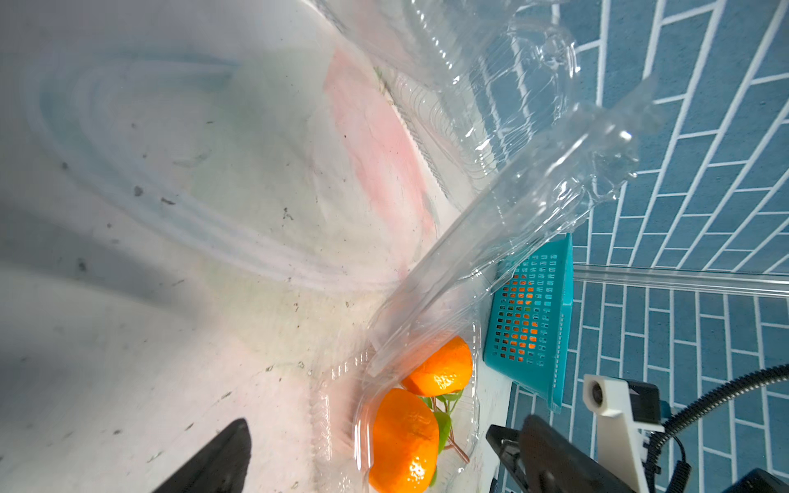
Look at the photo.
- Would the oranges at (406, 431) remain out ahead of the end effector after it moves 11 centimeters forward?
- no
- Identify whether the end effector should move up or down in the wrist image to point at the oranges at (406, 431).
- down
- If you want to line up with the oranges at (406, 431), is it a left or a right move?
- right
